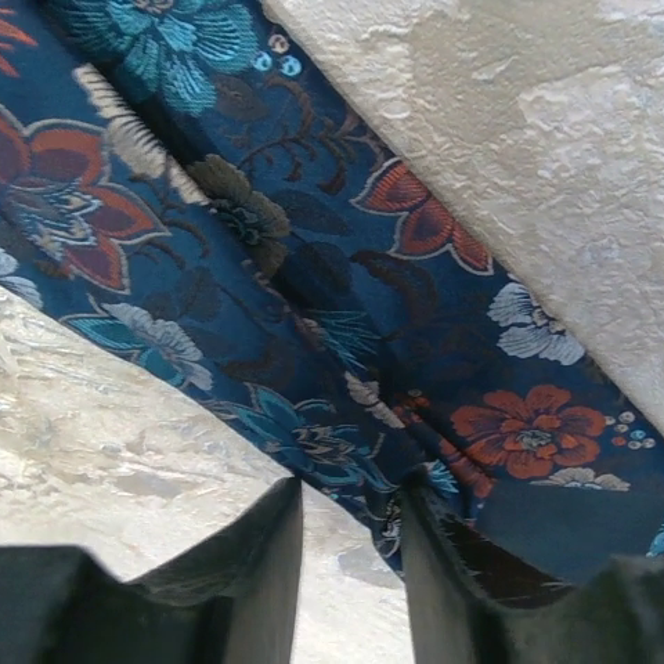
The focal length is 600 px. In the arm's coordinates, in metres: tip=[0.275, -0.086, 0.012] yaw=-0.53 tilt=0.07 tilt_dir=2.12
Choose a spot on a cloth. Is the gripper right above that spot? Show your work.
Cloth: at (115, 144)
Where the gripper would land: (351, 484)
Error right in the picture ≈ -0.039 m
Error up in the picture ≈ 0.083 m
Picture right, in the arm's axes = (cos(yaw), sin(yaw)) = (cos(-0.53), sin(-0.53)) = (0.863, -0.506)
Picture up, in the arm's axes = (-sin(yaw), cos(yaw)) = (0.506, 0.863)
Move = error right · picture right + error up · picture up = -0.039 · (0.863, -0.506) + 0.083 · (0.506, 0.863) = (0.008, 0.091) m
Target = tip + move = (0.275, -0.086) + (0.008, 0.091) = (0.283, 0.005) m
Length of the move = √(0.008² + 0.091²) = 0.091 m
Lined up (within 0.02 m)? 0.091 ≥ 0.02, so no
